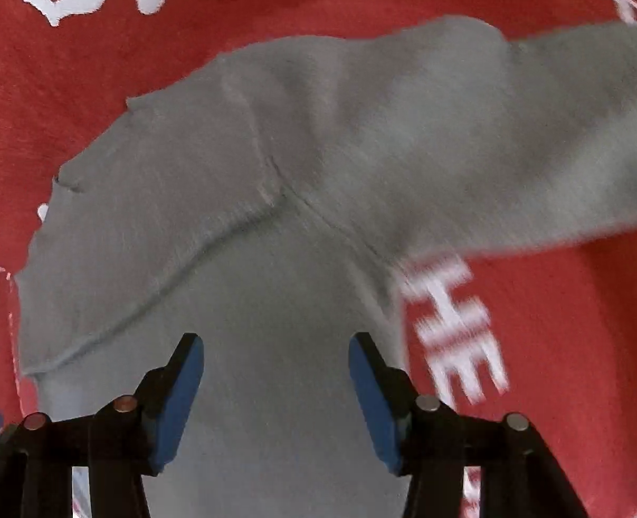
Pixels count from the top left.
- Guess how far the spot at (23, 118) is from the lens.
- 7.4in
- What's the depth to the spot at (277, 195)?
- 6.0in
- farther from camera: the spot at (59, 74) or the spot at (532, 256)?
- the spot at (59, 74)
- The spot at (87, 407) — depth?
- 7.2in
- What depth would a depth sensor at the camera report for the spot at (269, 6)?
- 7.0in
